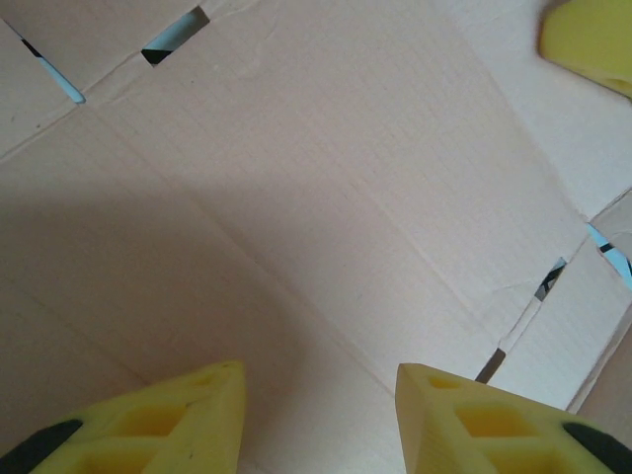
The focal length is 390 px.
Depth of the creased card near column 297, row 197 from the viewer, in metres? Around 0.113 m.
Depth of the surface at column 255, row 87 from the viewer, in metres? Around 0.108 m.
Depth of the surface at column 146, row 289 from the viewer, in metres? Around 0.093 m.
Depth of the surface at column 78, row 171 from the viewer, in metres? Around 0.089 m.
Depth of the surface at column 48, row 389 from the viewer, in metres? Around 0.080 m.
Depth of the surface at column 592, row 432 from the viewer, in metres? Around 0.062 m.
